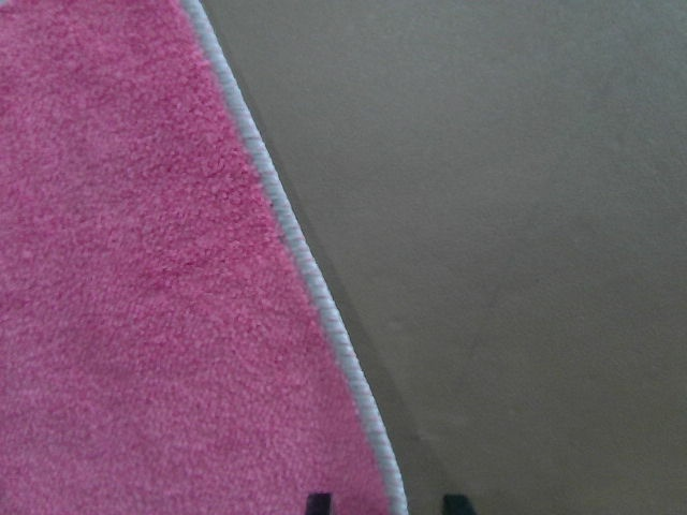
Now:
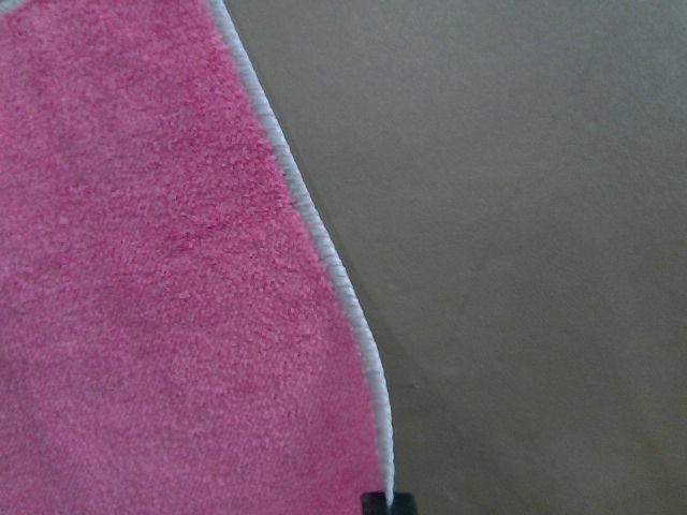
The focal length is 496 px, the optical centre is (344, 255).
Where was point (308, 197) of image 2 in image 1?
[298, 231]
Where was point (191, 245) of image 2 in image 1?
[168, 283]
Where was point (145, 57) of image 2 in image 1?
[118, 73]
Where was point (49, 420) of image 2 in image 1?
[9, 477]
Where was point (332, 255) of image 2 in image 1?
[323, 297]
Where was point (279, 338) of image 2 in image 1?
[265, 389]
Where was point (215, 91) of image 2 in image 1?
[195, 112]
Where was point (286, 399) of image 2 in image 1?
[272, 458]
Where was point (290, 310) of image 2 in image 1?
[278, 357]
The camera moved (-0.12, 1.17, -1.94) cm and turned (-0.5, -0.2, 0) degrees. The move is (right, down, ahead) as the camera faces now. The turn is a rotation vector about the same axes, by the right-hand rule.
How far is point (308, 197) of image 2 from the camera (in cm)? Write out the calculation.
In image 1: (298, 231)
Lens distortion: small
With the camera's turn undone = (298, 231) rotated by (0.5, 0.2, 0) degrees = (300, 227)
Shift in y = 227 - 197 = 30 px
Pixels from centre = 227 - 255 = -28 px
Depth = (focal length · move down - pixels from centre · move ahead) / shift = (496 · 1.17 - (-28) · (-1.94)) / 30 = (580.32 - 54.32) / 30 = 526 / 30 = 17.5 cm
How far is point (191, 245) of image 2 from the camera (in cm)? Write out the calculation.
In image 1: (168, 283)
Lens distortion: small
With the camera's turn undone = (168, 283) rotated by (0.5, 0.2, 0) degrees = (170, 279)
Shift in y = 279 - 245 = 34 px
Pixels from centre = 279 - 255 = 24 px
Depth = (focal length · move down - pixels from centre · move ahead) / shift = (496 · 1.17 - 24 · (-1.94)) / 34 = (580.32 - (-46.56)) / 34 = 626.88 / 34 = 18.4 cm
